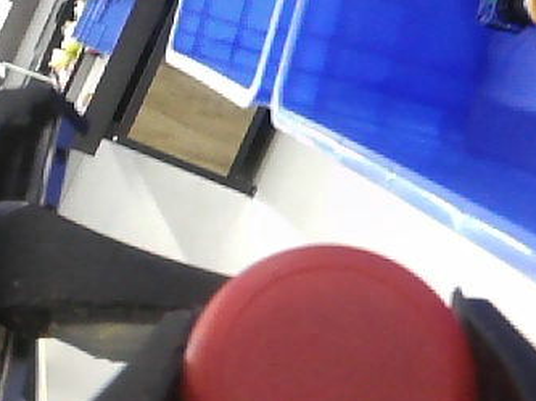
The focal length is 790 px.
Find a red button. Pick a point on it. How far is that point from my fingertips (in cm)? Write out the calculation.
Where the fingertips would meet: at (334, 365), depth ~ 11.7 cm
Red button: at (330, 376), depth ~ 9.7 cm
Ahead = object depth - fingertip depth = 9.7 - 11.7 = -2.0 cm
Right of the fingertips ~ -0.1 cm
Down from the fingertips ~ -0.4 cm
Distance = sqrt(ahead**2 + right**2 + down**2) = sqrt((-2.0)**2 + (-0.1)**2 + (-0.4)**2) = 2.0 cm
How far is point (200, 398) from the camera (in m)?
0.094
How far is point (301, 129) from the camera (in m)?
0.504
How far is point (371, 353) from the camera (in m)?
0.099
